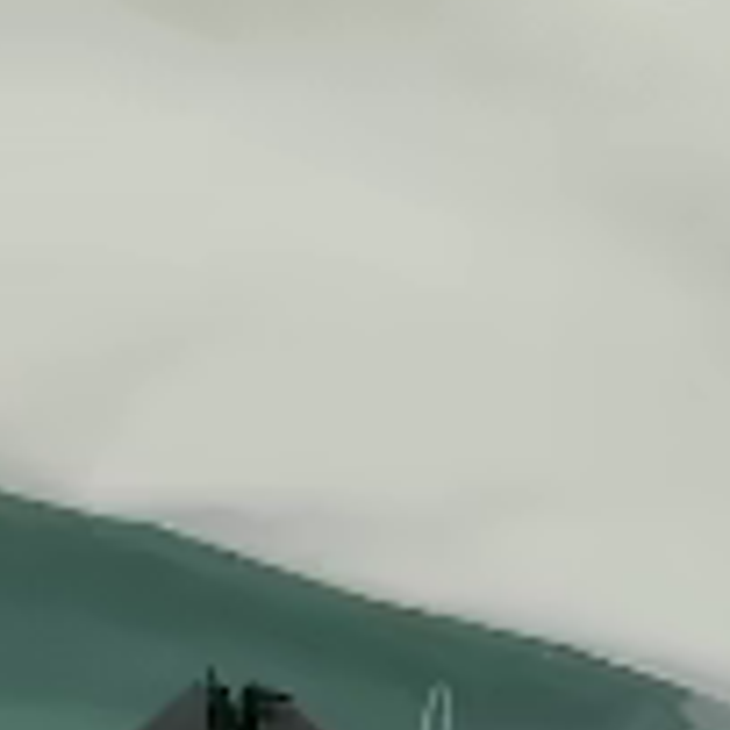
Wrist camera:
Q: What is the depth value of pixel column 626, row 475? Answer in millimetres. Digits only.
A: 398
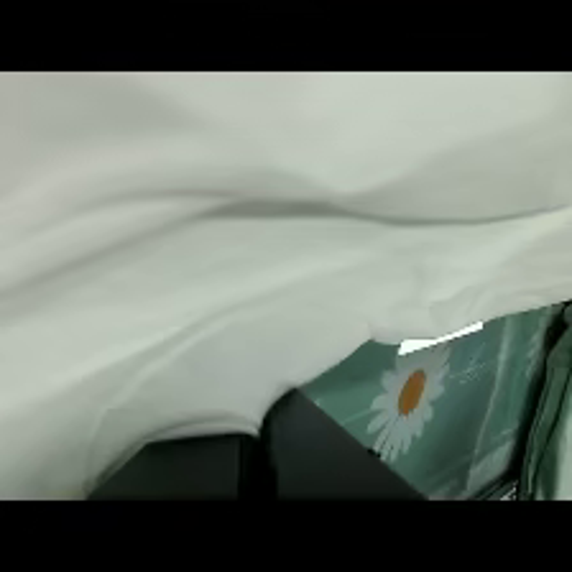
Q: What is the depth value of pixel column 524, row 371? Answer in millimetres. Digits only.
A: 675
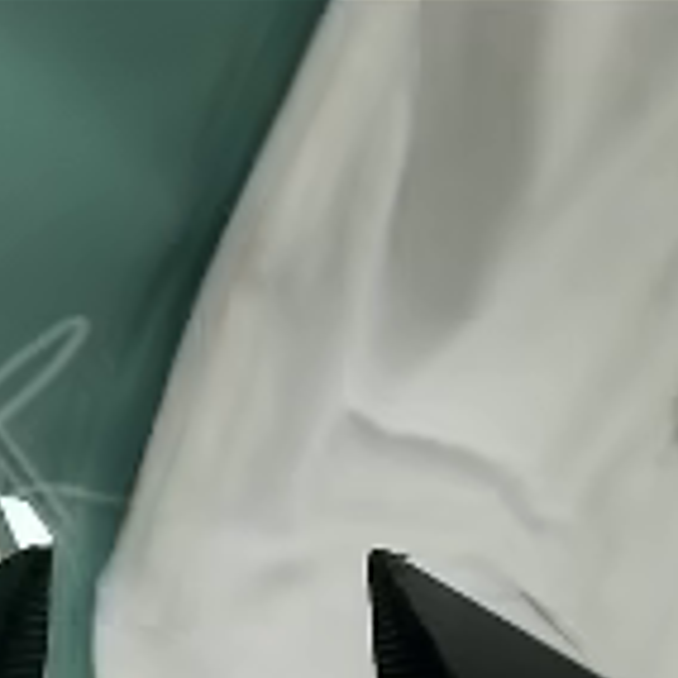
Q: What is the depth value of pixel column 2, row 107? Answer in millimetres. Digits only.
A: 140
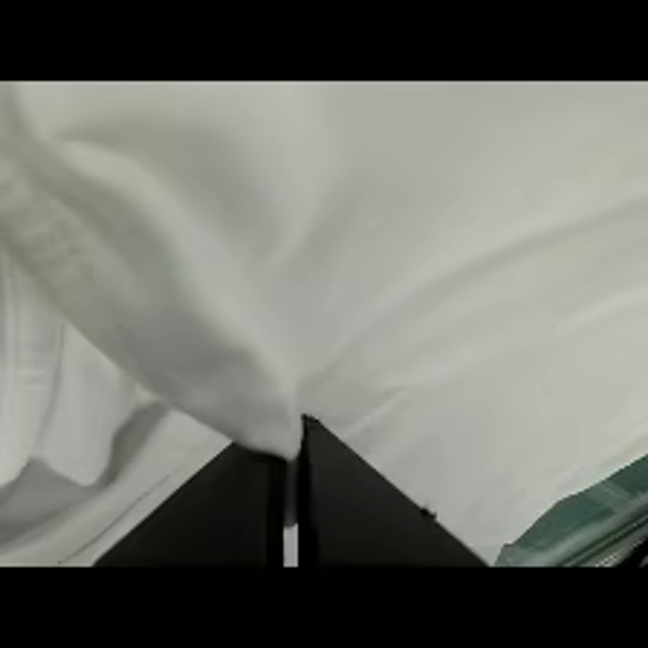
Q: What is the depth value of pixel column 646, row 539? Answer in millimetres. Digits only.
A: 656
